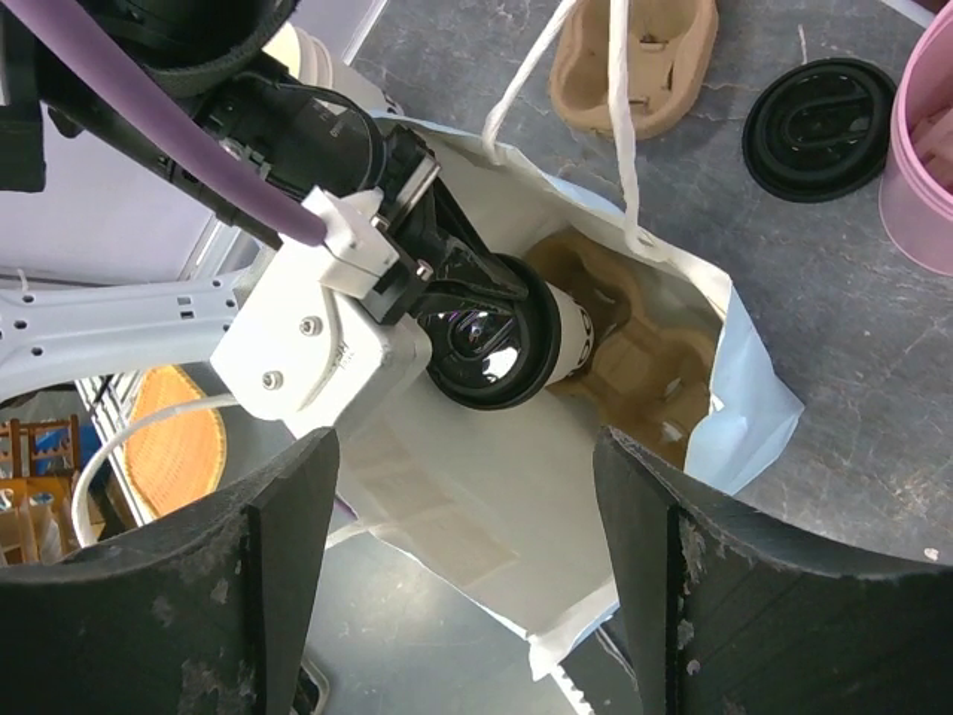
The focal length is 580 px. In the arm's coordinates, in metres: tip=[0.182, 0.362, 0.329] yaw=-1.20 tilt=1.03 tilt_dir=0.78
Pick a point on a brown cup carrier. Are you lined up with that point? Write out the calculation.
Brown cup carrier: pixel (646, 373)
Going straight down, the gripper lands at: (706, 402)
Gap right in the image ≈ -0.036 m
Gap up in the image ≈ 0.020 m
Image right, in the arm's axes = (cos(yaw), sin(yaw)) = (cos(-1.20), sin(-1.20)) = (0.362, -0.932)
Image up, in the arm's axes = (-sin(yaw), cos(yaw)) = (0.932, 0.362)
Move = gap right · image right + gap up · image up = -0.036 · (0.362, -0.932) + 0.020 · (0.932, 0.362) = (0.006, 0.041) m
Goal = tip + move = (0.182, 0.362) + (0.006, 0.041) = (0.188, 0.403) m
Length of the move = √(0.006² + 0.041²) = 0.041 m
Lined up (within 0.02 m)? 0.041 ≥ 0.02, so no
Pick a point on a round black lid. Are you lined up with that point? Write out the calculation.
Round black lid: pixel (815, 142)
Going straight down, the gripper lands at: (706, 402)
Gap right in the image ≈ 0.068 m
Gap up in the image ≈ 0.163 m
Image right, in the arm's axes = (cos(yaw), sin(yaw)) = (cos(-1.20), sin(-1.20)) = (0.362, -0.932)
Image up, in the arm's axes = (-sin(yaw), cos(yaw)) = (0.932, 0.362)
Move = gap right · image right + gap up · image up = 0.068 · (0.362, -0.932) + 0.163 · (0.932, 0.362) = (0.177, -0.004) m
Goal = tip + move = (0.182, 0.362) + (0.177, -0.004) = (0.359, 0.358) m
Length of the move = √(0.177² + (-0.004)²) = 0.177 m
Lined up (within 0.02 m)? 0.177 ≥ 0.02, so no
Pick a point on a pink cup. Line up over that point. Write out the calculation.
Pink cup: pixel (915, 201)
Going straight down, the gripper lands at: (706, 402)
Gap right in the image ≈ 0.109 m
Gap up in the image ≈ 0.092 m
Image right, in the arm's axes = (cos(yaw), sin(yaw)) = (cos(-1.20), sin(-1.20)) = (0.362, -0.932)
Image up, in the arm's axes = (-sin(yaw), cos(yaw)) = (0.932, 0.362)
Move = gap right · image right + gap up · image up = 0.109 · (0.362, -0.932) + 0.092 · (0.932, 0.362) = (0.125, -0.068) m
Goal = tip + move = (0.182, 0.362) + (0.125, -0.068) = (0.307, 0.294) m
Length of the move = √(0.125² + (-0.068)²) = 0.142 m
Already lined up (within 0.02 m)? 0.142 ≥ 0.02, so no
